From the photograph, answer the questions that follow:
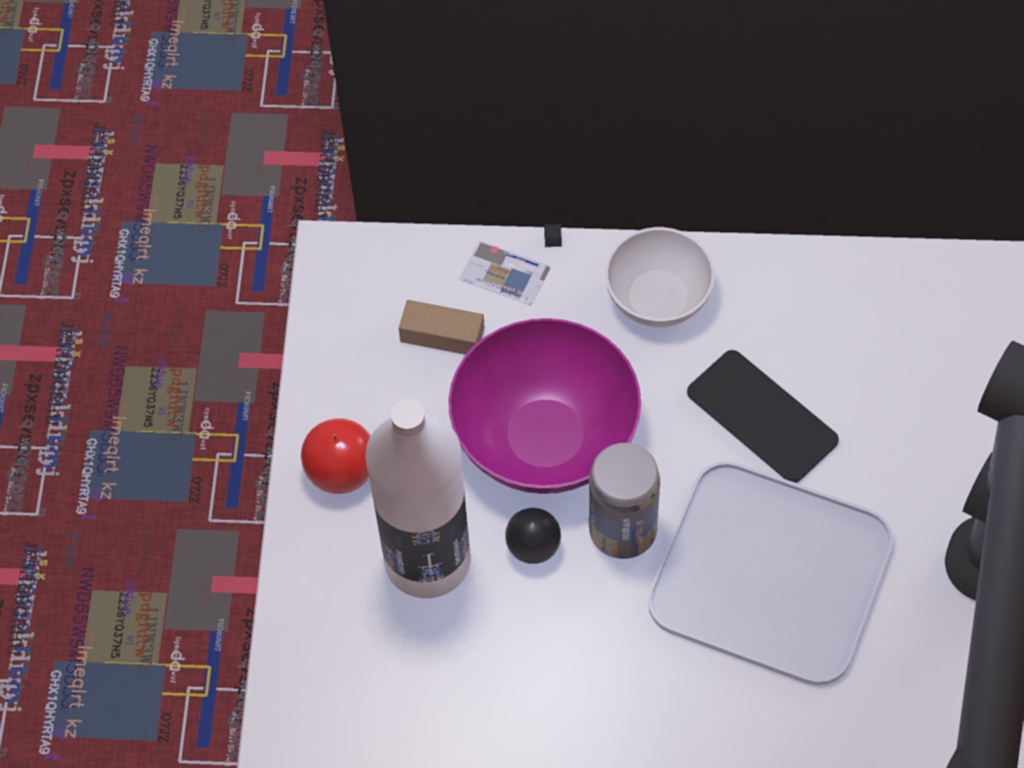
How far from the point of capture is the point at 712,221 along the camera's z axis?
3.186 metres

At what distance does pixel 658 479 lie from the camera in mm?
2294

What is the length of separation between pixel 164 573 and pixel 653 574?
992mm

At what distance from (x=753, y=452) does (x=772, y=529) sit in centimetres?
8.9

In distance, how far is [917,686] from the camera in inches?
90.79

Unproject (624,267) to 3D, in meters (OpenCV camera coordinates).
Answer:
(0.120, -0.124, 2.523)

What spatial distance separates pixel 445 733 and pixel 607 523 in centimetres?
25.8

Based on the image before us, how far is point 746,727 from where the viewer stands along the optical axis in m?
2.290

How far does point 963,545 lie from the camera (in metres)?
2.339

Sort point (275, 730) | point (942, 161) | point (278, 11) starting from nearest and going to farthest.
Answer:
1. point (275, 730)
2. point (942, 161)
3. point (278, 11)

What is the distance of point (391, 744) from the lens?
229.1cm

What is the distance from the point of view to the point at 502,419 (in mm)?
2453

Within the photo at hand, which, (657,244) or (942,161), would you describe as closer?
(657,244)

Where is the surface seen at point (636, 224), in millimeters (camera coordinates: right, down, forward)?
(169, -216, 3203)

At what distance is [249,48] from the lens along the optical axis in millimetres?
3569

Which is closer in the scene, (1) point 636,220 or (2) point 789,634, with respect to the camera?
(2) point 789,634

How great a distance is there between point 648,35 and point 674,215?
39.7 cm
